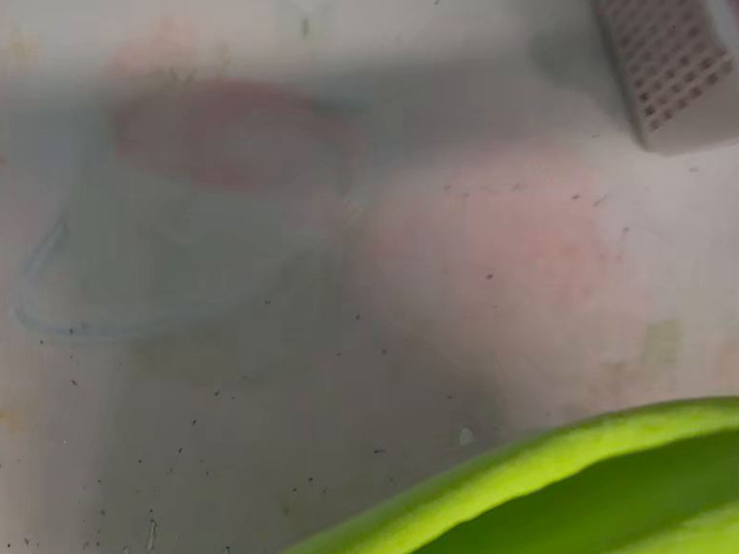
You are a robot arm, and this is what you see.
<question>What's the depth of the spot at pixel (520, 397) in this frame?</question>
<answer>464 mm</answer>
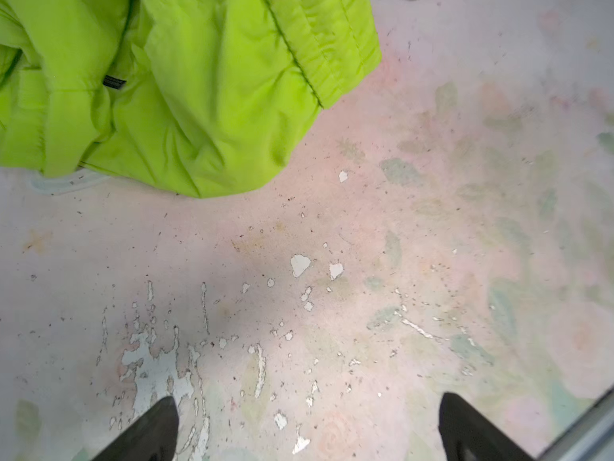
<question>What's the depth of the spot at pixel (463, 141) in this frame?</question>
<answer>318 mm</answer>
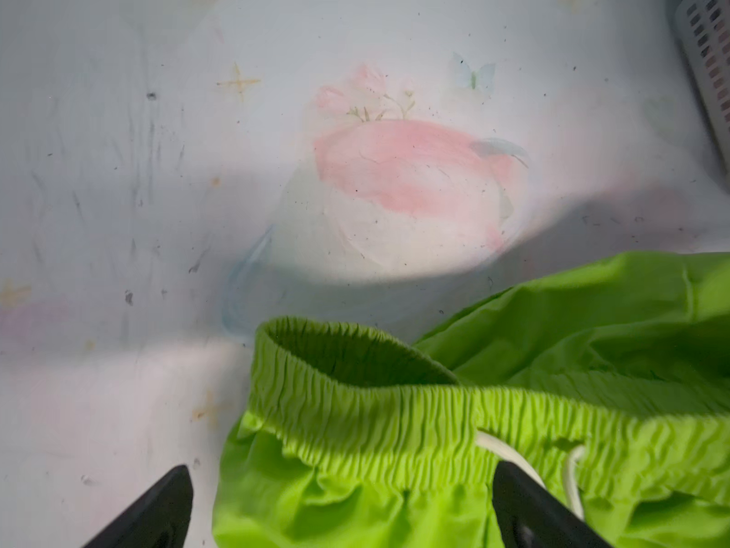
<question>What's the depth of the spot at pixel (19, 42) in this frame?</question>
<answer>202 mm</answer>
